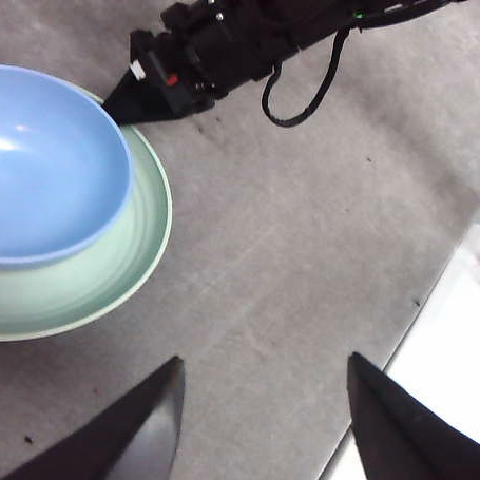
<question>whats the distance to the blue bowl seen at [12, 159] from the gripper fingers
Roughly is fine.</question>
<answer>267 mm.</answer>
